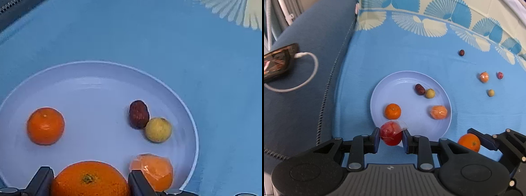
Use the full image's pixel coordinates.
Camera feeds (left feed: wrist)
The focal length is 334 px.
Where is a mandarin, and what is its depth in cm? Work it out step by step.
Location: (45, 126)
Endpoints: (26, 126), (64, 126)
Span in pixels = 64 − 26 = 38 px
Physical span ≈ 3.8 cm
Distance = focal length × physical span / span in pixels = 334 × 3.8 / 38 = 33.4 cm
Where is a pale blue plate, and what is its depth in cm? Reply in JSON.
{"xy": [94, 81], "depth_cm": 37.6}
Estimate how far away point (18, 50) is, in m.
0.417
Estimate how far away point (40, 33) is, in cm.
44.7
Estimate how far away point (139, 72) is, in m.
0.368
